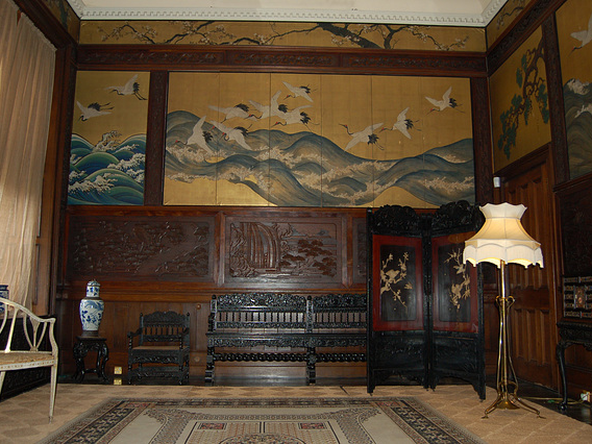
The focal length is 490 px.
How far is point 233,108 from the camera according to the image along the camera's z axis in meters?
7.31

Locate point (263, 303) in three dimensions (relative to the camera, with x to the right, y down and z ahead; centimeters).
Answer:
(-45, 112, 663)

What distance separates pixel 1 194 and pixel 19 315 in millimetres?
1358

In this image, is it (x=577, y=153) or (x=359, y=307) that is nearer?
(x=577, y=153)

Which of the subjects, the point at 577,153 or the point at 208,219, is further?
the point at 208,219

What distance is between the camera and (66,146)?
7.02m

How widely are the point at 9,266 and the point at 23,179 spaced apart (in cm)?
107

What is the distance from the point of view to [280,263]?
6.93 m

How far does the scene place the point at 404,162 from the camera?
7338mm

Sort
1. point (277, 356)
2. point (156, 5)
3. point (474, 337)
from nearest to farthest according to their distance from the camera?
point (474, 337)
point (277, 356)
point (156, 5)

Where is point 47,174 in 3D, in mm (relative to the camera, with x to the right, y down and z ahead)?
(-3412, -651, 6624)

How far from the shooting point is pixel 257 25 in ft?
24.6

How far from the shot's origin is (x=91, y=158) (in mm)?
7129

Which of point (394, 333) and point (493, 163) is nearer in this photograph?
point (394, 333)

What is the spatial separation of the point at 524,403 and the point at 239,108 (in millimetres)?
5301

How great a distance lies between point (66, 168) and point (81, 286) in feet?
5.67

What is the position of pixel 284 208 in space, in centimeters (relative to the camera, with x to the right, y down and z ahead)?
(-17, -19, 703)

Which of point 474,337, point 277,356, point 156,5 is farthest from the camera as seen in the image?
point 156,5

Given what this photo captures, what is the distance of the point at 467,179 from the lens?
736 cm

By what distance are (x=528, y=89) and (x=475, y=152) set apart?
125 centimetres

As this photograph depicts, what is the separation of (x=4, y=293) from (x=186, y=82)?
3966mm

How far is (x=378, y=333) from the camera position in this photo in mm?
5571

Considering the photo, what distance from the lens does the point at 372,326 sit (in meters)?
5.53
